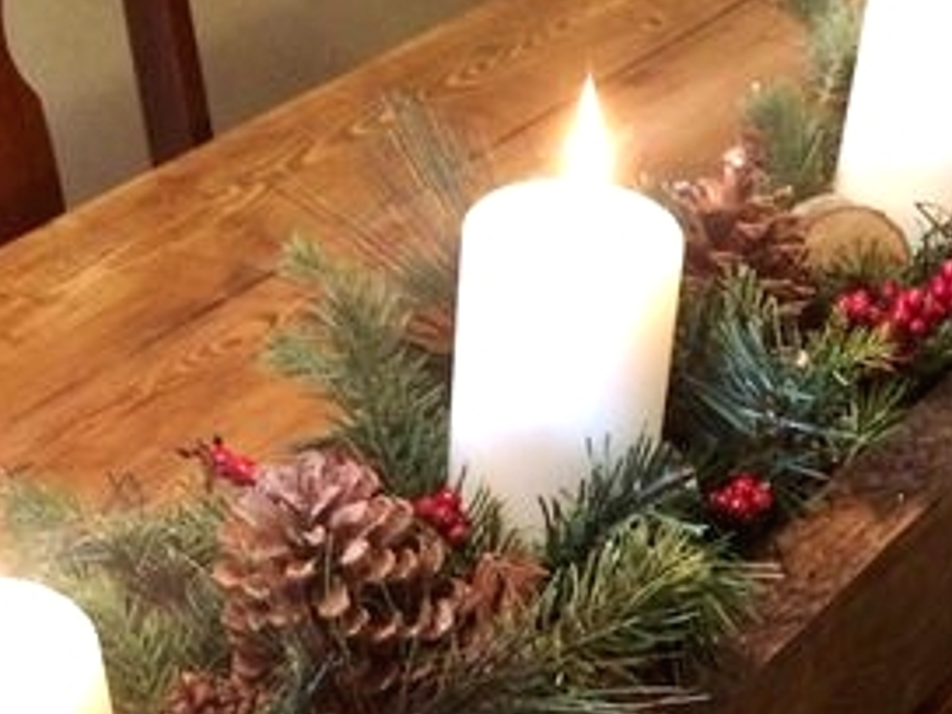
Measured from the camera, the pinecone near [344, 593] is 949 millimeters away.
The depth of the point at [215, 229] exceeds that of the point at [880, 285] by 288 millimeters.
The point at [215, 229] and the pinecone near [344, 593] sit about 591 millimeters from each other.
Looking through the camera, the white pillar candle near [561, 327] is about 1035 millimeters away.
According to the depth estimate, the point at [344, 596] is 948 millimeters from the camera.
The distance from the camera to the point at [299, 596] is 954 millimeters.
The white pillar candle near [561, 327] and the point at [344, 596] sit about 139 millimeters from each other.
